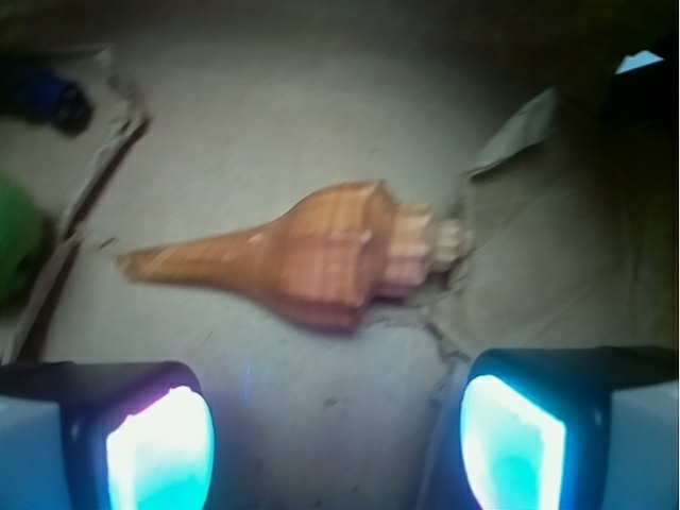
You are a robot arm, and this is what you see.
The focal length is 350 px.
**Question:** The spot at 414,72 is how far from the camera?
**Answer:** 4.2 in

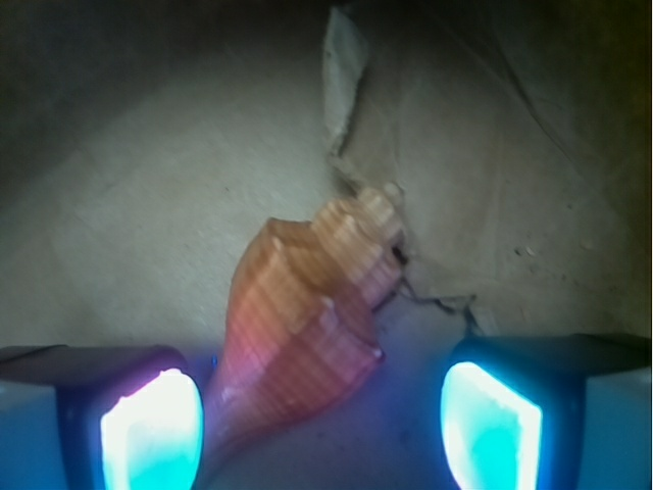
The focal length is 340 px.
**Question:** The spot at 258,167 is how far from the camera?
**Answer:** 3.2 in

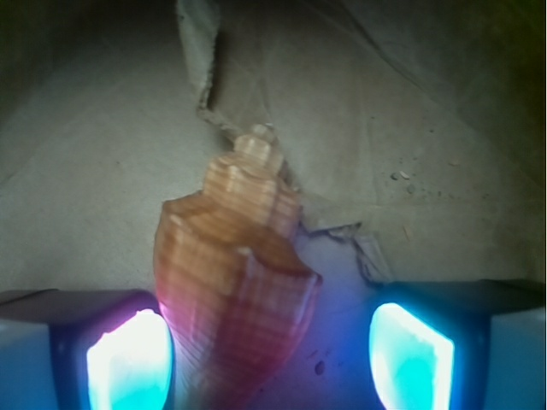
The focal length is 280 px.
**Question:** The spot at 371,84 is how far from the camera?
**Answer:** 3.0 in

